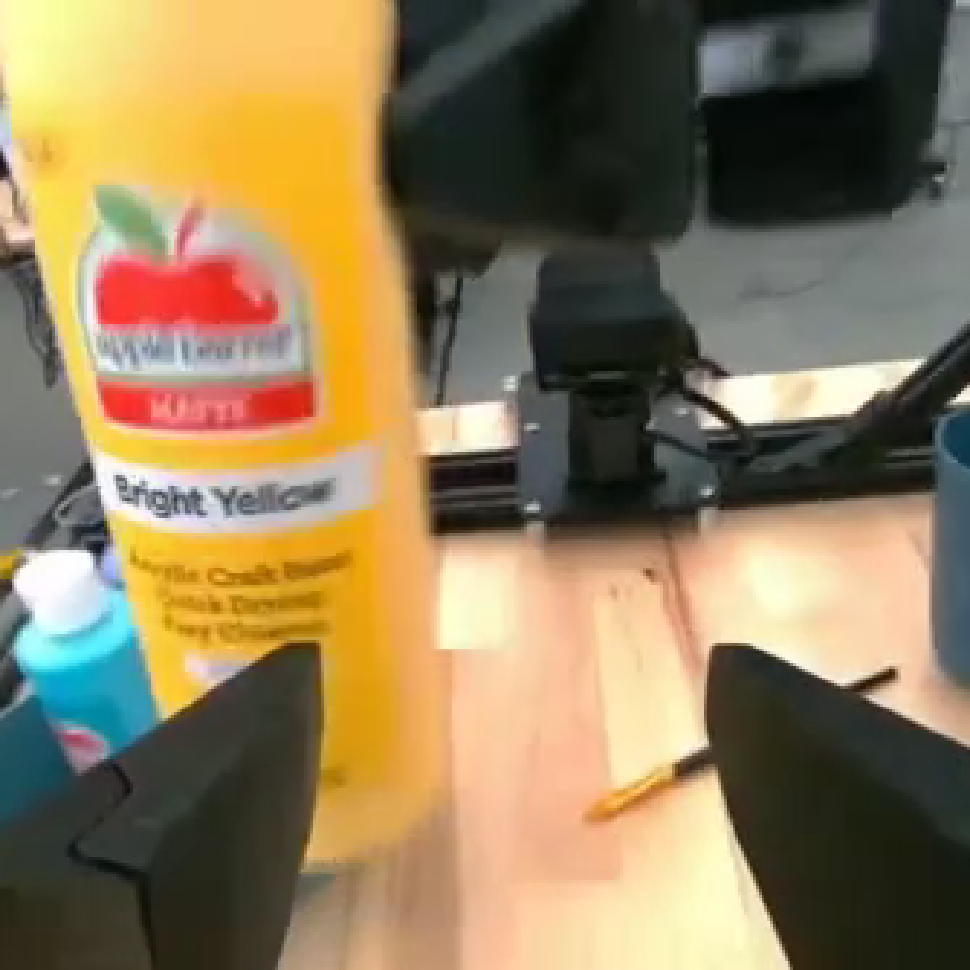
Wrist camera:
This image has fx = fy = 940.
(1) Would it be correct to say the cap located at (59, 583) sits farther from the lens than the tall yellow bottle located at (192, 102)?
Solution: yes
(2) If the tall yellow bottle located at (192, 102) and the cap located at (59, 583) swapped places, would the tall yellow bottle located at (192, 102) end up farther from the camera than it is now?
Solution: yes
